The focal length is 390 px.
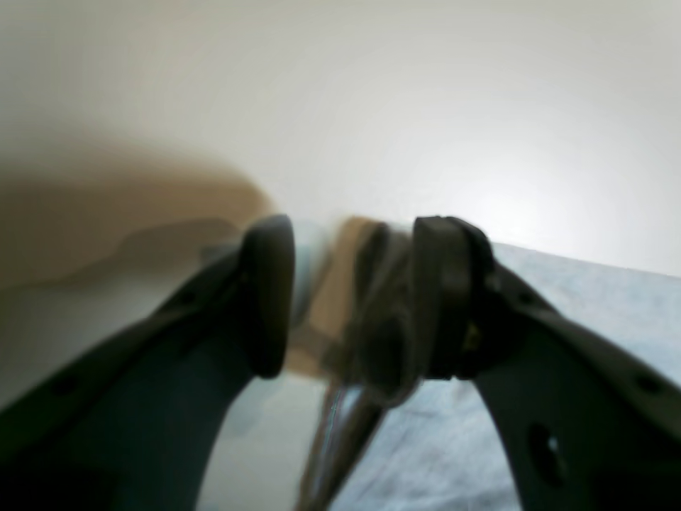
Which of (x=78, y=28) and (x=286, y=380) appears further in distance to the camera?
(x=286, y=380)

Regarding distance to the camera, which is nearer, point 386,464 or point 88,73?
point 88,73

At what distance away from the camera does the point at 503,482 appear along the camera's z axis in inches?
7.82

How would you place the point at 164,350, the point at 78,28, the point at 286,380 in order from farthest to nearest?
the point at 286,380
the point at 78,28
the point at 164,350

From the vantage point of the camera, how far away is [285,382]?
168 millimetres

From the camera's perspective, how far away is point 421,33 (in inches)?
5.81

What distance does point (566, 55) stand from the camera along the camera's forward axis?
16.3 cm

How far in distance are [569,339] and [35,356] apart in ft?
0.535

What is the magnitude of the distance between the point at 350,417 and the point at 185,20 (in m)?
0.169

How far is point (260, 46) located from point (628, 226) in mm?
197

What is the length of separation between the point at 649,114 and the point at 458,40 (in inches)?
4.41

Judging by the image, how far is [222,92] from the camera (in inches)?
5.30

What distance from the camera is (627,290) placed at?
20.3cm

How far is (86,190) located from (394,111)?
4.45 inches

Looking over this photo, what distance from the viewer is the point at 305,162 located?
0.487ft

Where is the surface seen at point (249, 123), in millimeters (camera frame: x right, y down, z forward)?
(-32, -47, 140)

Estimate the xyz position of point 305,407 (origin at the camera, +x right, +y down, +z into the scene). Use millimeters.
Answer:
(-16, 68, 174)

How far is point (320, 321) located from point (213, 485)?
86 millimetres

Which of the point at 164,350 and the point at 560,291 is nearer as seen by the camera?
the point at 164,350

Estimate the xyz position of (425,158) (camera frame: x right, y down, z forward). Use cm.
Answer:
(3.6, -4.1, 16.0)

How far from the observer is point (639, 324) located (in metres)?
0.211

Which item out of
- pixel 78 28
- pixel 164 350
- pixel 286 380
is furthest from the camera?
pixel 286 380

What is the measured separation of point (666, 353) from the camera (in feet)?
0.723
